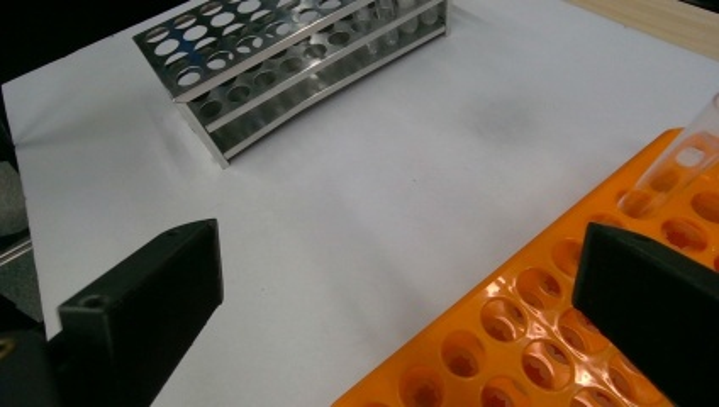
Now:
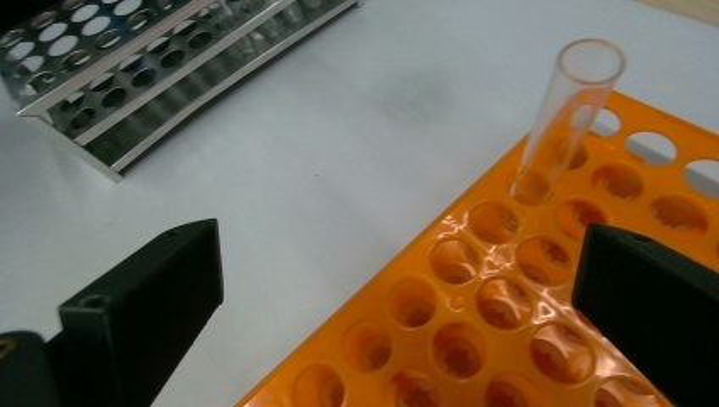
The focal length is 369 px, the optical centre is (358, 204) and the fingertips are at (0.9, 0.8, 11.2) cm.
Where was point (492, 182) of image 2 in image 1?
[602, 195]
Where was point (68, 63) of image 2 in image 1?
[214, 60]
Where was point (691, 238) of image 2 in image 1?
out of view
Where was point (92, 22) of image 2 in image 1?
[231, 28]
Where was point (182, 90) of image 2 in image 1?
[297, 92]
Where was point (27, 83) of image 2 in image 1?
[179, 75]
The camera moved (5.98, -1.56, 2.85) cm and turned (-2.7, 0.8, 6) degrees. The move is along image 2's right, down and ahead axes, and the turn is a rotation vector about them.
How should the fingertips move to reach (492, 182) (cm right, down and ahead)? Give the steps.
Match in image 1: (602, 195)
Lens distortion: small
Without the rotation = (602, 195) rotated by (2.7, -0.8, -6) degrees = (592, 153)
Disparity in x = 592 - 492 = 100 px
Pixels from centre = 592 - 358 = 234 px
Depth = (focal length · move right - pixels from centre · move ahead) / disparity = (369 · 5.98 - 234 · 2.85) / 100 = (2206.62 - 666.9) / 100 = 1539.72 / 100 = 15.4 cm
Right of the camera = (x - centre x) · depth / focal length = (492 - 358) · 15.4 / 369 = 5.6 cm
Down from the camera = (y - centre y) · depth / focal length = (182 - 204) · 15.4 / 369 = -0.9 cm
From the fingertips = (right, down, depth) - fingertips = (5.6, -0.9, 15.4) - (0.9, 0.8, 11.2) = (4.7, -1.7, 4.2) cm
Is that point where the fingertips would close? no
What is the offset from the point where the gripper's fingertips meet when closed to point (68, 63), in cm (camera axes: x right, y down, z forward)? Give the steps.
Match in image 1: (214, 60)
Lens distortion: small
Without the rotation = (214, 60) rotated by (2.7, -0.8, -6) degrees = (190, 55)
Disparity in x = 190 - 68 = 122 px
Pixels from centre = 190 - 358 = -168 px
Depth = (focal length · move right - pixels from centre · move ahead) / disparity = (369 · 5.98 - (-168) · 2.85) / 122 = (2206.62 - (-478.8)) / 122 = 2685.42 / 122 = 22.0 cm
Right of the camera = (x - centre x) · depth / focal length = (68 - 358) · 22.0 / 369 = -17.3 cm
Down from the camera = (y - centre y) · depth / focal length = (63 - 204) · 22.0 / 369 = -8.4 cm
From the fingertips = (right, down, depth) - fingertips = (-17.3, -8.4, 22.0) - (0.9, 0.8, 11.2) = (-18.2, -9.2, 10.8) cm
Is that point where the fingertips would close? no
